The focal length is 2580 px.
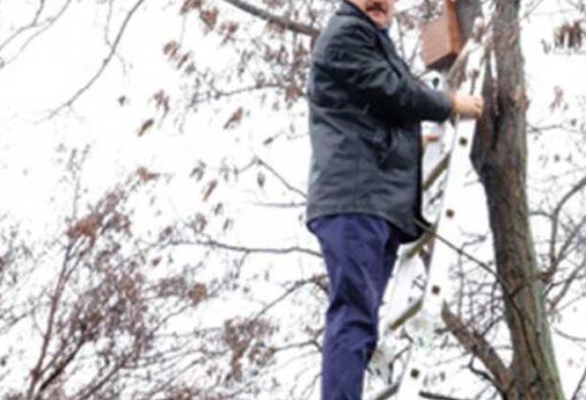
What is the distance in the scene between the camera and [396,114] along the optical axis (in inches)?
312

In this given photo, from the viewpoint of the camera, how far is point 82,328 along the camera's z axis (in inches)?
1218

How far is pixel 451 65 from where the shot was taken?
9.67 meters

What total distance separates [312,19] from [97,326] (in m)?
17.2

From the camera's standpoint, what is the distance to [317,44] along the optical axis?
26.5 feet

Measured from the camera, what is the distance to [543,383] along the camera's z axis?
10457 millimetres

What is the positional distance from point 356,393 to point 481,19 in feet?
9.52

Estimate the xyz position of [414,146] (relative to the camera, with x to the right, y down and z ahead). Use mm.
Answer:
(386, -170, 8213)

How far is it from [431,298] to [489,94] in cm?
282

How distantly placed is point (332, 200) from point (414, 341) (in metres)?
0.51

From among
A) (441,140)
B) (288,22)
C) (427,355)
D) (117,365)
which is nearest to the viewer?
(427,355)

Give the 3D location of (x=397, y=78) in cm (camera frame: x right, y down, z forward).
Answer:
(32, -37, 783)

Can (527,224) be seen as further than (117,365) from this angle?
No

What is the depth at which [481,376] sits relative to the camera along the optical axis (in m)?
12.1

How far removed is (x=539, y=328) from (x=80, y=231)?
8.52 meters

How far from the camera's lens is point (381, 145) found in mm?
7910

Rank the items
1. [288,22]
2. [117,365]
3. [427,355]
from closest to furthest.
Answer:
[427,355]
[288,22]
[117,365]

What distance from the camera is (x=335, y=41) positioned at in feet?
25.9

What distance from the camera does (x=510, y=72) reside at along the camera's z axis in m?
10.2

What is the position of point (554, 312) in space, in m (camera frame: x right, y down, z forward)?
(1.69, 0.73, 16.71)

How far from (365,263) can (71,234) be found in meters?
13.6

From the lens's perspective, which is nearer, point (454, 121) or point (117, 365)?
point (454, 121)

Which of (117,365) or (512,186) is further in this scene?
(117,365)
